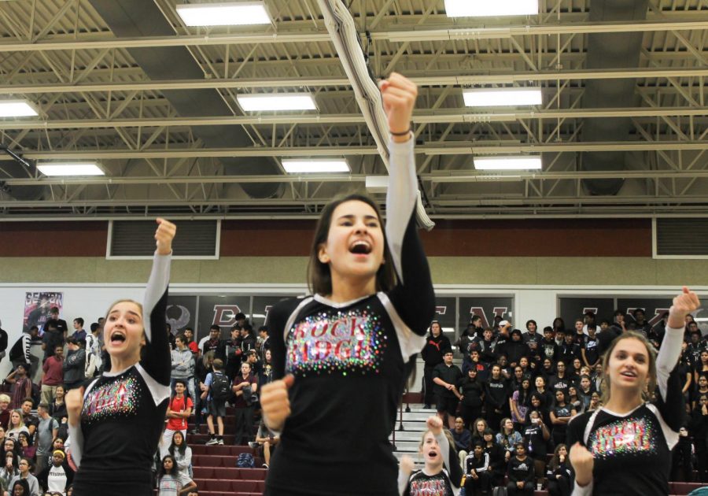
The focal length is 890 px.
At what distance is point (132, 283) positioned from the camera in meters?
26.7

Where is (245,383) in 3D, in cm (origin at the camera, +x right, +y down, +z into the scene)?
(-230, 289, 1900)

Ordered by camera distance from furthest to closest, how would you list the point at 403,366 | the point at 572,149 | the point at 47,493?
the point at 572,149 → the point at 47,493 → the point at 403,366

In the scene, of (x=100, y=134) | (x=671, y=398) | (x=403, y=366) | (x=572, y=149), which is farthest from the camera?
(x=100, y=134)

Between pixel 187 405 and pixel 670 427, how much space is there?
14442 millimetres

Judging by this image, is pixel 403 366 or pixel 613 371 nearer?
pixel 403 366

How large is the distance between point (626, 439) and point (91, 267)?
2447cm

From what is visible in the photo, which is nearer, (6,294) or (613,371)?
(613,371)

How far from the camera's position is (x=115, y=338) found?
4.76 m

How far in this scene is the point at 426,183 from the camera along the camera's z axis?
24938mm

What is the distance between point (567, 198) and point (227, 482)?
440 inches

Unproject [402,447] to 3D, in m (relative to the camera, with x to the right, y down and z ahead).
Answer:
(1.07, 4.43, 19.83)

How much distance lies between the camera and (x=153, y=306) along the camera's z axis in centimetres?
458

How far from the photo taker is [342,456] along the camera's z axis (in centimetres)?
283

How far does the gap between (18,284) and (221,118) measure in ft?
38.8

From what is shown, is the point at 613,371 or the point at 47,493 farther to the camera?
the point at 47,493

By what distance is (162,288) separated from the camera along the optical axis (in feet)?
14.8

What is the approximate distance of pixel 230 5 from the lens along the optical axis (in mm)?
13438

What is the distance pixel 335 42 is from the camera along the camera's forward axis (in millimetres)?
13531

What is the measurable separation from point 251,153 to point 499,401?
797cm

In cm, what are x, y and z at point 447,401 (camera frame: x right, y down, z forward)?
(196, 324, 1880)

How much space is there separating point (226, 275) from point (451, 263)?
666 centimetres

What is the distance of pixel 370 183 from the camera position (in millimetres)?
19969
